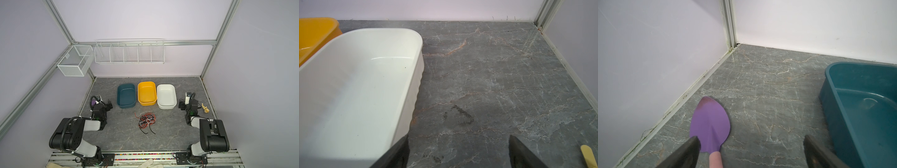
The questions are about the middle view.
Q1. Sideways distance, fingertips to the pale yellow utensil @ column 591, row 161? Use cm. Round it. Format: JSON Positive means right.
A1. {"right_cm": 17}

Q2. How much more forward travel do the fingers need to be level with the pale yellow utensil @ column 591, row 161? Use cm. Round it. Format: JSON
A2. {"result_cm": 2}

